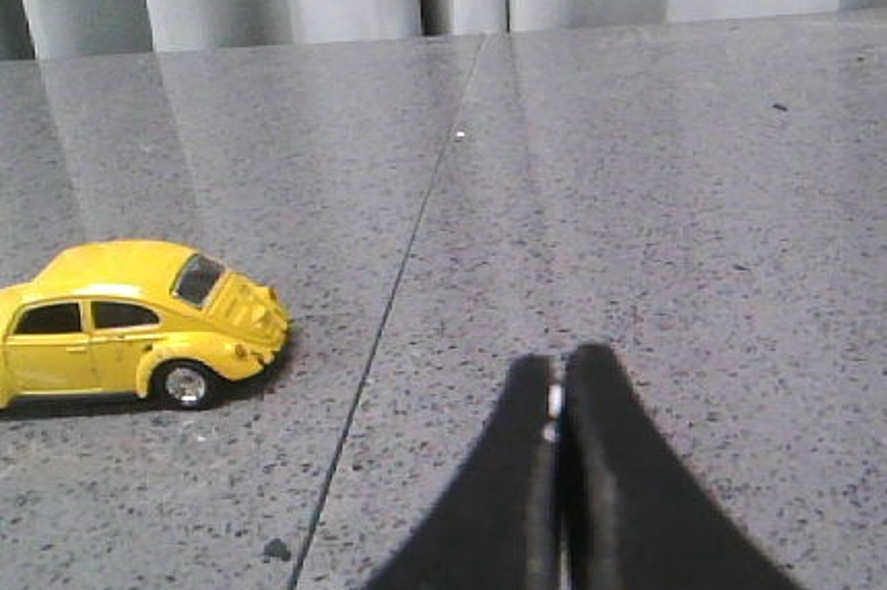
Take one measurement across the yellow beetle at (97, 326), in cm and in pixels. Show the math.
Actual span ≈ 4.6 cm
Endpoints: (93, 244), (102, 392)
Apparent span = √((102 - 93)² + (392 - 244)²) = 148 px
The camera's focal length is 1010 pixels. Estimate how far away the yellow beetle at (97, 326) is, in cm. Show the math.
Depth = focal length · actual span / apparent span = 1010 · 4.6 / 148 = 31.4 cm
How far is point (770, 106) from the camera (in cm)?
51.6
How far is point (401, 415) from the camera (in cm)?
29.0
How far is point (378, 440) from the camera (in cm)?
28.0
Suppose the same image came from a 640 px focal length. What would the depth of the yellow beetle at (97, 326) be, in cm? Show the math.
Depth = focal length · actual span / apparent span = 640 · 4.6 / 148 = 19.9 cm
